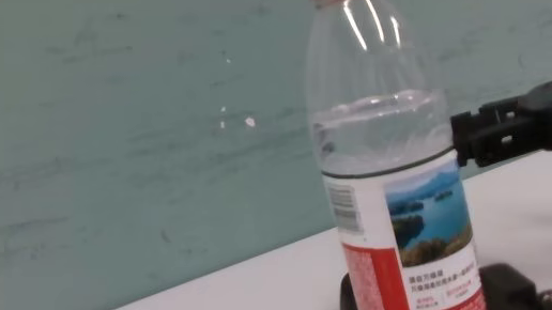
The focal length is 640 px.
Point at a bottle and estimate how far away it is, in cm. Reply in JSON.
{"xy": [377, 108], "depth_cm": 28.3}
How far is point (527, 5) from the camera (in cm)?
65.0
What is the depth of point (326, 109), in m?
0.30
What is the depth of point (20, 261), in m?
0.54
